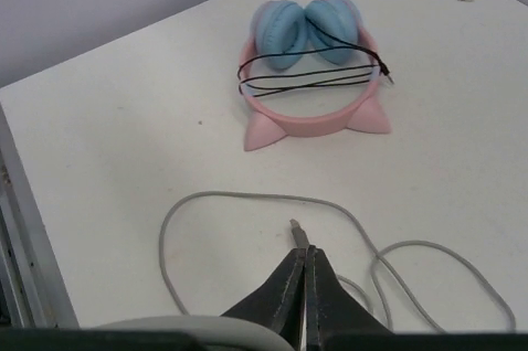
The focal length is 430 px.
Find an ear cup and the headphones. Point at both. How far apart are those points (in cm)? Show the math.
Ear cup: pixel (278, 30), depth ~ 52.8 cm
Headphones: pixel (330, 24), depth ~ 53.1 cm
Difference across the image ~ 6.4 cm
Depth difference = 53.1 - 52.8 = 0.3 cm
Total distance = sqrt(difference across the image**2 + depth difference**2) = sqrt(6.4**2 + 0.3**2) = 6.4 cm
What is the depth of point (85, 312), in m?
0.409
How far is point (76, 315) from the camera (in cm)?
40.8
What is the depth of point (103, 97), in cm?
58.5
